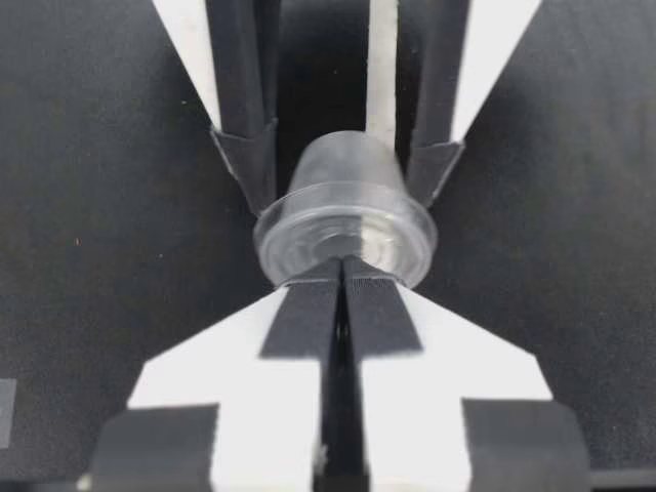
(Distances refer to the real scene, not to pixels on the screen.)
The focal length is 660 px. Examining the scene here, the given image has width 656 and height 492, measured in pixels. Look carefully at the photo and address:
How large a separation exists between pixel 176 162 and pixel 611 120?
0.432ft

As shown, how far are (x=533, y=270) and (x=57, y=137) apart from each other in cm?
14.6

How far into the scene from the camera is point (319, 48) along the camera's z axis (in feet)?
0.673

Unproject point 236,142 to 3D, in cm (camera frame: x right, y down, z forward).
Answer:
(-2.6, -2.3, 15.2)

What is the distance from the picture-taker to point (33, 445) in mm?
172

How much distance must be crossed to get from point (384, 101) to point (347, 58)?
1.9cm

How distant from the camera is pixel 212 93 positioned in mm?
141

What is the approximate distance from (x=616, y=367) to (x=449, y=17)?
0.110 m

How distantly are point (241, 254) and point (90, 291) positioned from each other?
43 millimetres

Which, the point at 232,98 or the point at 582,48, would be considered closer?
the point at 232,98

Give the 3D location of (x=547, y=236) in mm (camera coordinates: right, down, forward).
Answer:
(57, -2, 189)

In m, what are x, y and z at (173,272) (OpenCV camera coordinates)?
(-0.049, 0.008, 0.185)

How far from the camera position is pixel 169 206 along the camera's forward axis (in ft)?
0.626

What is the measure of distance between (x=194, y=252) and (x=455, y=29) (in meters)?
0.100

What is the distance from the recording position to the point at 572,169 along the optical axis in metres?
0.194

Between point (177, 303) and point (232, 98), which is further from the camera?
point (177, 303)

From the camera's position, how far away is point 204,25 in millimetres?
128

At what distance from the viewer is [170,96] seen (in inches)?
7.89

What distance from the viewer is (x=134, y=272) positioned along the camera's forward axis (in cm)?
18.5

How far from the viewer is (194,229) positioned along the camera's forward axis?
18.9cm
